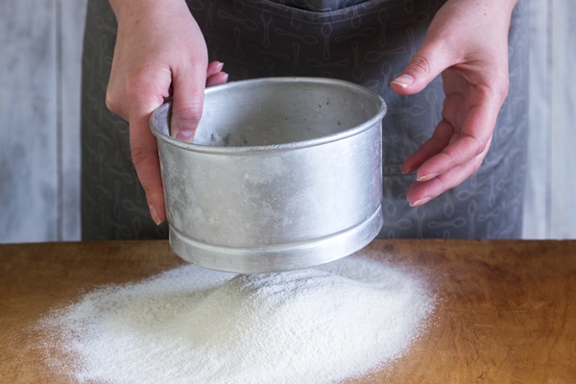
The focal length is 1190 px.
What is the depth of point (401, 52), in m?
1.135
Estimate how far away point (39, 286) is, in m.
1.050
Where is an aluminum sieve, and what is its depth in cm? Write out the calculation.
Position in the image: (276, 174)
Opposite edges: (166, 208), (381, 139)
Size in pixels = sqrt((381 - 166)^2 + (208 - 139)^2) = 226 px
Real size ≈ 15.8 cm
Distance from the camera = focal length * real size / size in pixels = 1190 * 15.8 / 226 = 83.2 cm
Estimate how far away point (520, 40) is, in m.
1.193
